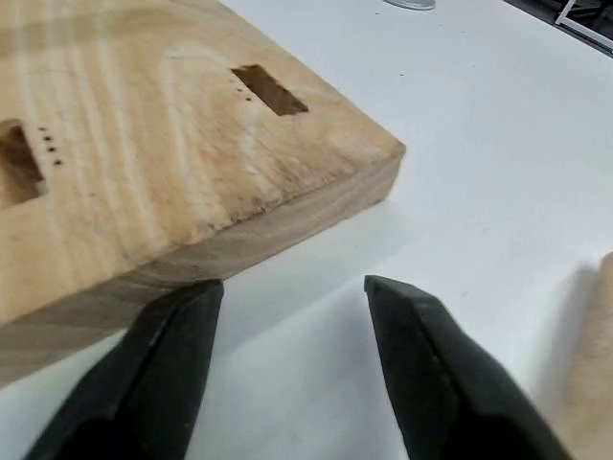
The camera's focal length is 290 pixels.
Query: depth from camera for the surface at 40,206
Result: About 76 millimeters from the camera.
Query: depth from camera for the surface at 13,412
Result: About 79 millimeters from the camera.
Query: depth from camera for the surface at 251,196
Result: About 88 millimeters from the camera.
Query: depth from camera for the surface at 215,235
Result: About 81 millimeters from the camera.
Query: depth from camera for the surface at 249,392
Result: About 90 millimeters from the camera.
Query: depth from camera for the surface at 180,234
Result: About 79 millimeters from the camera.
